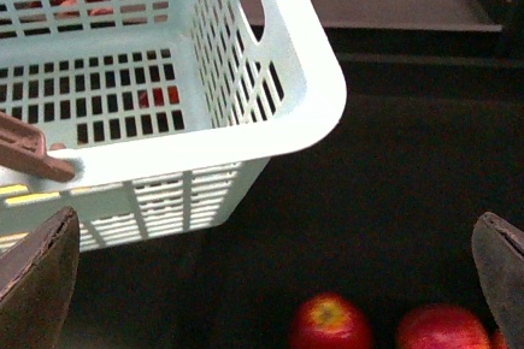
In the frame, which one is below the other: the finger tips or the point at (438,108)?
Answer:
the finger tips
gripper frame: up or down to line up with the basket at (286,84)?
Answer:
down
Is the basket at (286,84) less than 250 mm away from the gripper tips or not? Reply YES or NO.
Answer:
YES
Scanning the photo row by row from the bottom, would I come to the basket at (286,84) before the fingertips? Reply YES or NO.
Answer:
NO
